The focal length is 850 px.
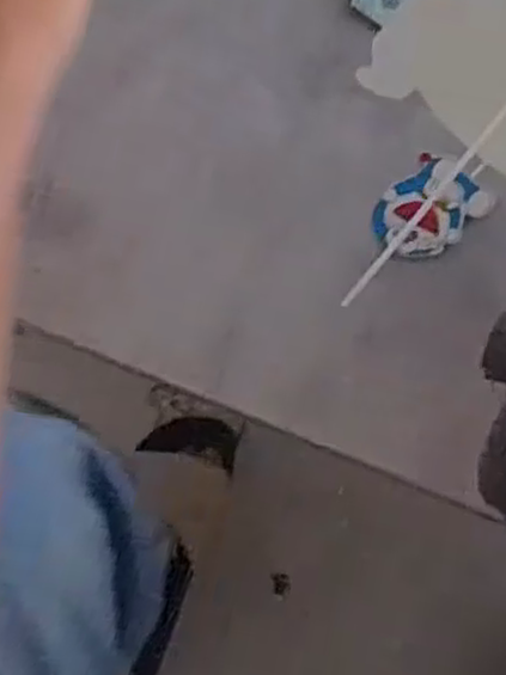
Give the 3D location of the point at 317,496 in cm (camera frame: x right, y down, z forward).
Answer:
(6.5, 14.5, 84.8)

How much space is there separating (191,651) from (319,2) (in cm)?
59.2

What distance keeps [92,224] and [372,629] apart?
0.56 meters

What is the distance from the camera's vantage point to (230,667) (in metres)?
0.82

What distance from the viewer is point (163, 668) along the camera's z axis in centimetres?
81.6

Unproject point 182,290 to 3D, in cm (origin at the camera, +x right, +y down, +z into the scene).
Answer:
(-3.2, -2.3, 41.0)

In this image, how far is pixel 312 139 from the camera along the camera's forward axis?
0.42 m

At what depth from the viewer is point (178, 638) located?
0.82m

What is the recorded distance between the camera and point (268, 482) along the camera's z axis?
0.84 m

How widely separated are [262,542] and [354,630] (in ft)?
0.37

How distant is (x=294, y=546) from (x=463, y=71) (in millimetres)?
619

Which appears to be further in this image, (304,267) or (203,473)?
(203,473)

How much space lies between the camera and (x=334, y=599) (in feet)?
2.75

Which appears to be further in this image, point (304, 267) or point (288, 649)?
point (288, 649)

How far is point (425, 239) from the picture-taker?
398 mm

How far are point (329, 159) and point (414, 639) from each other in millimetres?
555

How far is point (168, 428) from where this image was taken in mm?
864

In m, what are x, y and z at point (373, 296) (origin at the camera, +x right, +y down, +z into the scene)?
(0.057, -0.019, 0.402)

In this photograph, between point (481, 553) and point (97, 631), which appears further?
point (481, 553)

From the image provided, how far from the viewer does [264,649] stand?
0.83m
